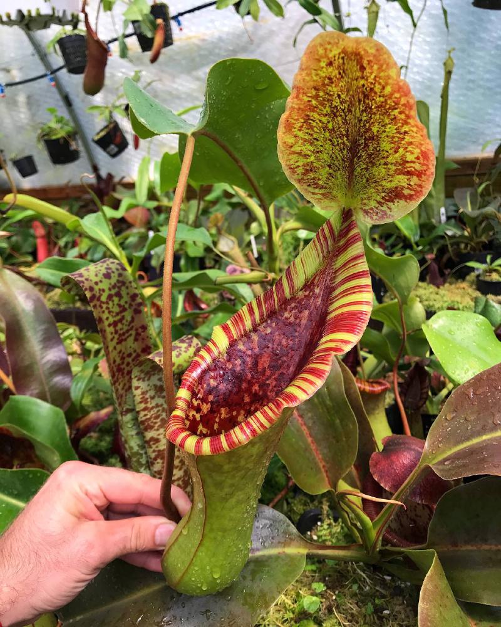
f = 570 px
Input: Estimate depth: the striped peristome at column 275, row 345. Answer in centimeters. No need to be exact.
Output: Its depth is about 39 centimeters.
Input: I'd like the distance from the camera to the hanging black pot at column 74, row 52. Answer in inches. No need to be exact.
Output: 56 inches, roughly.
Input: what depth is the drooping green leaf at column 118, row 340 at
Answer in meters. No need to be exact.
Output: About 0.52 meters from the camera.
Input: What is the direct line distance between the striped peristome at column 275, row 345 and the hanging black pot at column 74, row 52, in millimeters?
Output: Around 1314 millimeters.
